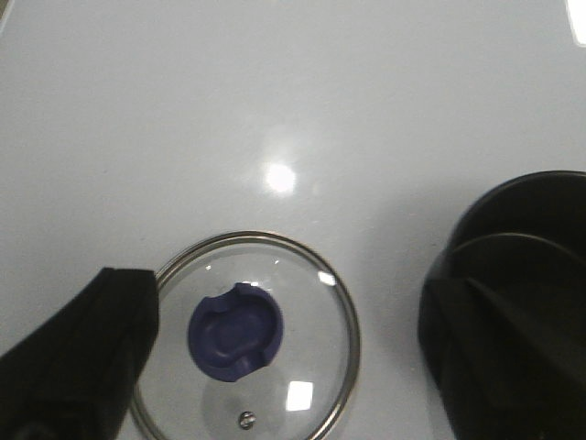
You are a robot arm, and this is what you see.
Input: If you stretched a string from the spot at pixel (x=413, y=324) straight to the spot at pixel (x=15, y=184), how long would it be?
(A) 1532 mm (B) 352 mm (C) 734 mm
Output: B
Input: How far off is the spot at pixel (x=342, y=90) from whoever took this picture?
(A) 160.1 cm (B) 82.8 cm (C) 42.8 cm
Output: C
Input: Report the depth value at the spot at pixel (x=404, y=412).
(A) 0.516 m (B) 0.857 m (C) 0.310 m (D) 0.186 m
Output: C
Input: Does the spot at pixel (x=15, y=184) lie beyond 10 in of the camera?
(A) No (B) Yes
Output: B
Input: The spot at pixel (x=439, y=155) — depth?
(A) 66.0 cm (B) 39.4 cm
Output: B
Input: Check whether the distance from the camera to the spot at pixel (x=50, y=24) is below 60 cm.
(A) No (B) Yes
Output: B
